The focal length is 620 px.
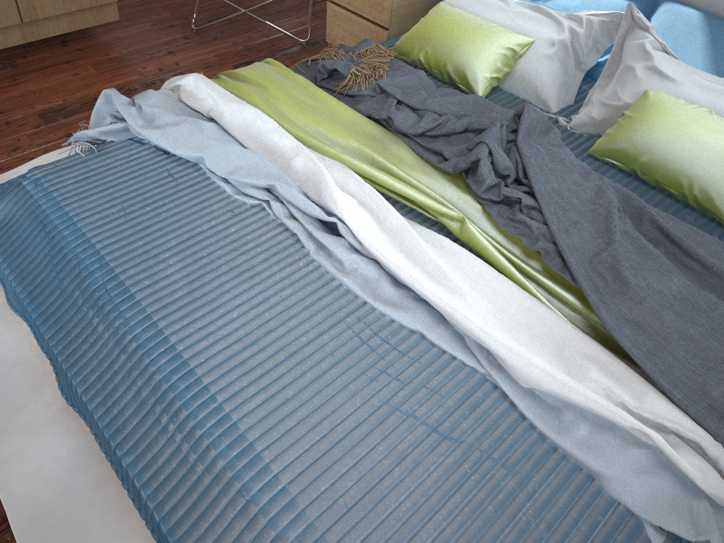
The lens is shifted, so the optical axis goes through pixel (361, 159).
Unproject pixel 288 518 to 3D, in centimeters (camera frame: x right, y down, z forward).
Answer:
(-13, 62, 107)

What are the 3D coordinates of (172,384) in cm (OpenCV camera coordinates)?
(-39, 46, 127)

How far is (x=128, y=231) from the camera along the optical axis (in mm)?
1605

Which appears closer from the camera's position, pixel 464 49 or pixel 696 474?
pixel 696 474

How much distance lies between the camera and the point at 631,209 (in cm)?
160

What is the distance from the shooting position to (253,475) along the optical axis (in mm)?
1131

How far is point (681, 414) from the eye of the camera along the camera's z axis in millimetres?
1152

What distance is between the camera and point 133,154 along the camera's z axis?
1871 mm

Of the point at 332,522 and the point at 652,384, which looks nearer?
the point at 332,522

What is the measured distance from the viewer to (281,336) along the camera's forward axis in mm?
1370

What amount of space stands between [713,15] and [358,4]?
1.46m

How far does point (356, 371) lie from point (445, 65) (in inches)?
51.2

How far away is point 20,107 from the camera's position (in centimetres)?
258

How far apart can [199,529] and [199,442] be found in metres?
0.14

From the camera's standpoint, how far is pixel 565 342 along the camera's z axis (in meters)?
1.34

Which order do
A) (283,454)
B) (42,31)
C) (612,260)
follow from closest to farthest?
(283,454) < (612,260) < (42,31)

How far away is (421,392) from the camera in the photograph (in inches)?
50.4

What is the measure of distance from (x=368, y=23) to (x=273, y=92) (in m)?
1.00

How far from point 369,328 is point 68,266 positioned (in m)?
0.76

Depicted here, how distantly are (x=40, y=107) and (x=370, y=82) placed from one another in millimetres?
1453

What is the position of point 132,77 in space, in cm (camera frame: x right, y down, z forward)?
(-105, -38, 283)

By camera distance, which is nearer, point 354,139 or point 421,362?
point 421,362

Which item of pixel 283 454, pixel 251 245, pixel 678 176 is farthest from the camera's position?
pixel 678 176
